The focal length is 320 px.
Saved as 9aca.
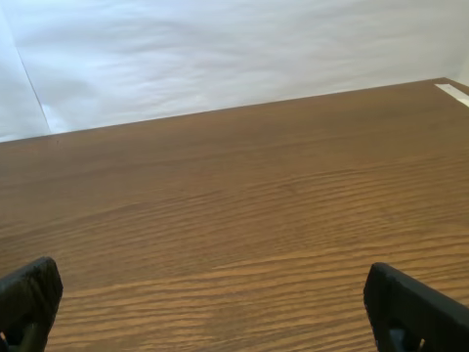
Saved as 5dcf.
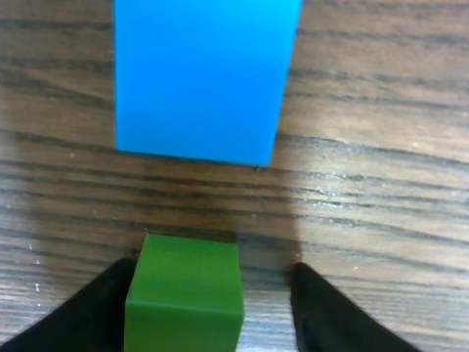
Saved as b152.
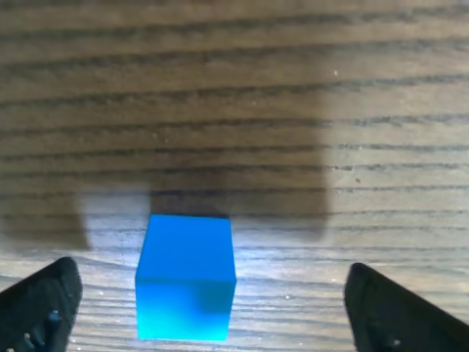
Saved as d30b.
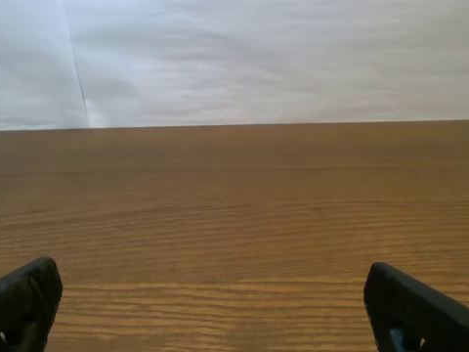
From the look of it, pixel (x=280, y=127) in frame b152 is 93mm from the camera.
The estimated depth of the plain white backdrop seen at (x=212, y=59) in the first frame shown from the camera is 573mm.
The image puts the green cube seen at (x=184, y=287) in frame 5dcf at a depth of 73mm.
